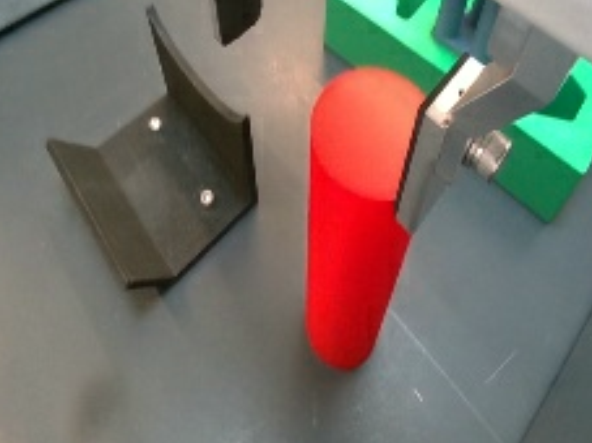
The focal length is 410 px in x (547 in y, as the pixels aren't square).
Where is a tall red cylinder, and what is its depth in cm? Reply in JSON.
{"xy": [361, 126], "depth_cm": 15.6}
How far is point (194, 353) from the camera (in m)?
0.27
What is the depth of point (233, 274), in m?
0.29
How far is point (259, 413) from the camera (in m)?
0.25
